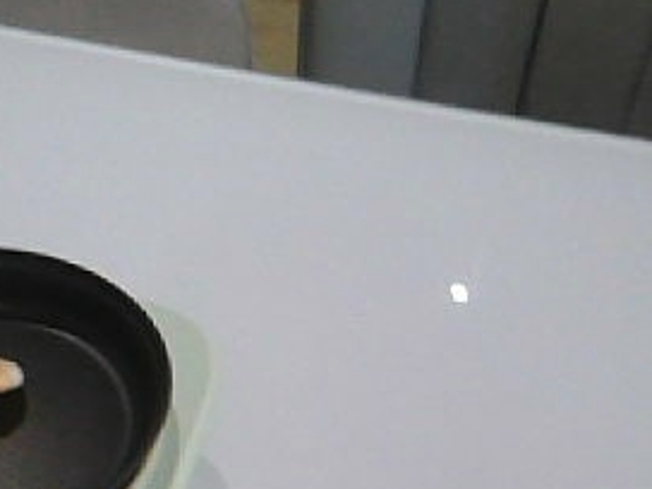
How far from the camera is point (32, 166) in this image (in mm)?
712

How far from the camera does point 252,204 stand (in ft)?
2.320

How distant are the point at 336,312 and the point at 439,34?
2.283ft

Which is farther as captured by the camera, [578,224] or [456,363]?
[578,224]

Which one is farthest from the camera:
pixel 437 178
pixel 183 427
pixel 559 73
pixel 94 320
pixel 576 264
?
pixel 559 73

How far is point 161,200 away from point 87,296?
19.9cm

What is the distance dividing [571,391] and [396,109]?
277mm

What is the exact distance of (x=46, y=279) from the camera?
0.513 m

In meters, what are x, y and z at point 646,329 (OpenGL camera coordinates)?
(0.174, -0.047, -0.657)

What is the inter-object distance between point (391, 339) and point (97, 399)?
193 mm

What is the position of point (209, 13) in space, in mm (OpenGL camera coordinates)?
(-154, 304, -1567)

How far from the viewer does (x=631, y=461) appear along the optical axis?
1.882 feet

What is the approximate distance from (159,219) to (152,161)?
60 mm

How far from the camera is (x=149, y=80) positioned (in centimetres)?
81.1

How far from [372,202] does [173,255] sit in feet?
0.442

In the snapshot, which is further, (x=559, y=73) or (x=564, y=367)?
(x=559, y=73)

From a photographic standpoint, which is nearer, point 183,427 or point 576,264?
point 183,427

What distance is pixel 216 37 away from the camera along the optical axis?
1.518 m

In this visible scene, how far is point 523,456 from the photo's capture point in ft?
1.857

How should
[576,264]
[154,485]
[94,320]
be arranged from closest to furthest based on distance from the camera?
[154,485]
[94,320]
[576,264]

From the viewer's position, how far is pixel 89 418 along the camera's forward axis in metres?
0.474

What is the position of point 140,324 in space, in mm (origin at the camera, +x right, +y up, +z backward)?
(-78, -34, -492)

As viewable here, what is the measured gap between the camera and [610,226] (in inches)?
28.82
